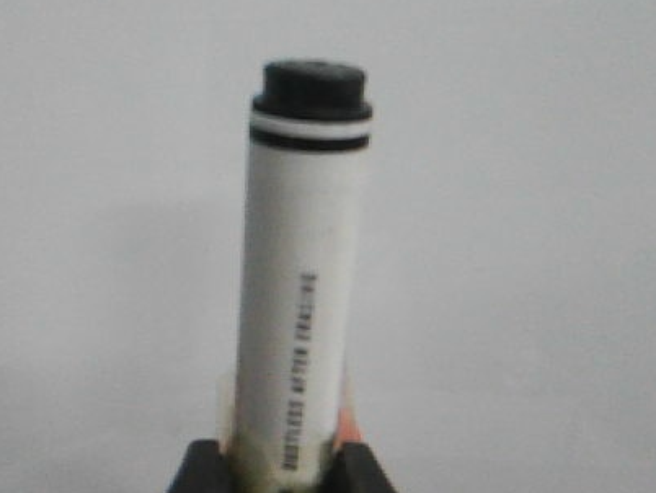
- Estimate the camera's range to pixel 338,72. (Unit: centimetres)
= 9.6
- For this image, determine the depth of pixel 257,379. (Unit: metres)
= 0.102
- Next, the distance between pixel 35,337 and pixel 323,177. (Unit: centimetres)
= 12.8
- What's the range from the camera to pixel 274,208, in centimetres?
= 9.4
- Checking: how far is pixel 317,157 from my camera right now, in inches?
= 3.7
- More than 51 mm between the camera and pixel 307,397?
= yes
